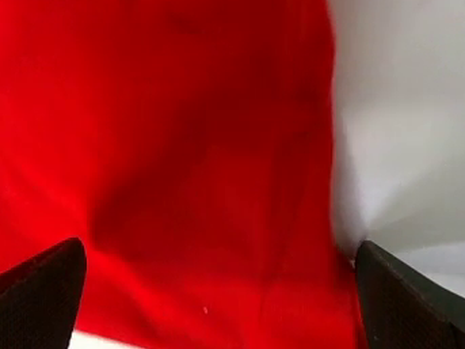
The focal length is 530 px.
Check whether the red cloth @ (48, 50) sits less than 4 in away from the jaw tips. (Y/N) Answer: Y
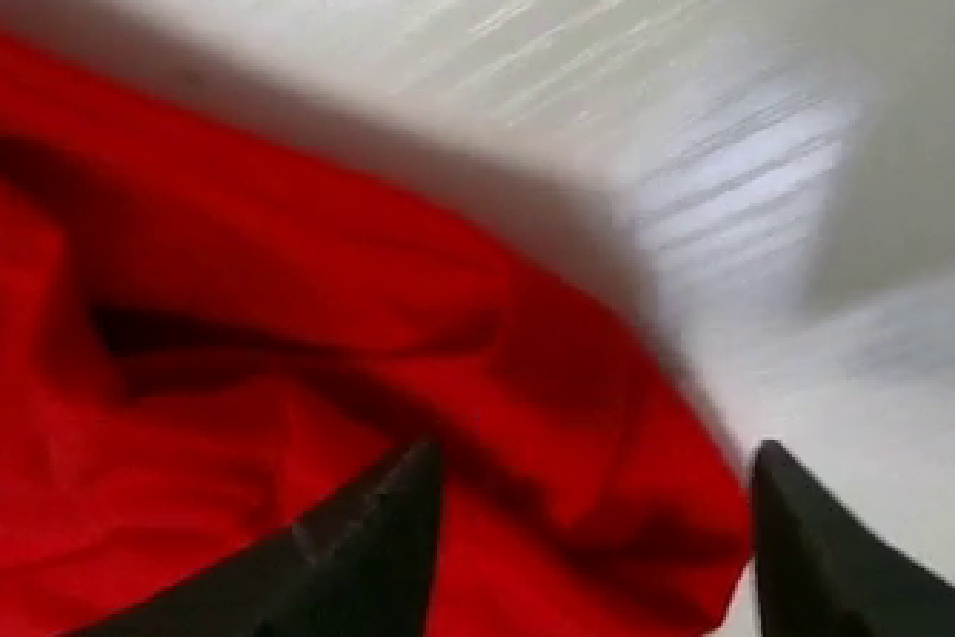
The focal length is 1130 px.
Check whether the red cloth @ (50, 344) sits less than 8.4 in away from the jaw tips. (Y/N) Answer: Y
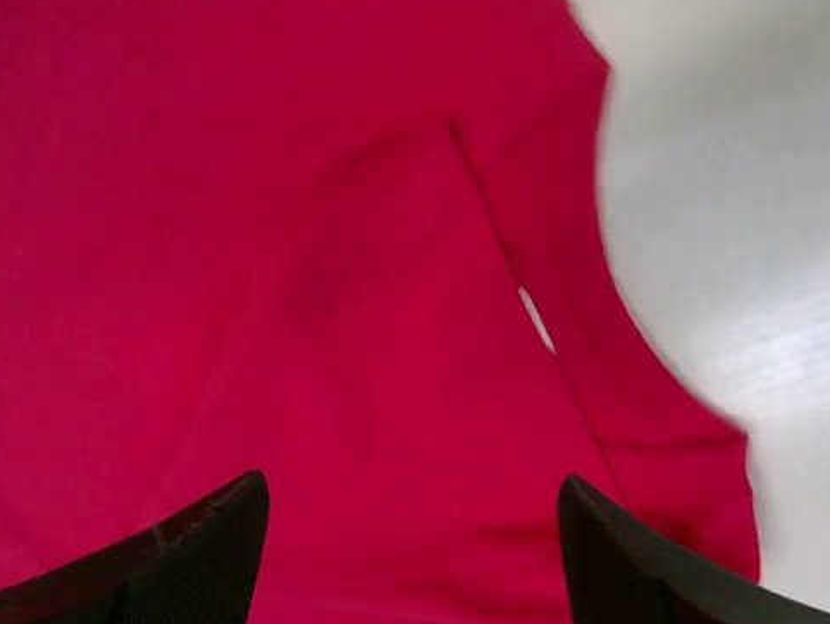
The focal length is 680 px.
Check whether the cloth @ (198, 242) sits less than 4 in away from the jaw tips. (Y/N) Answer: N
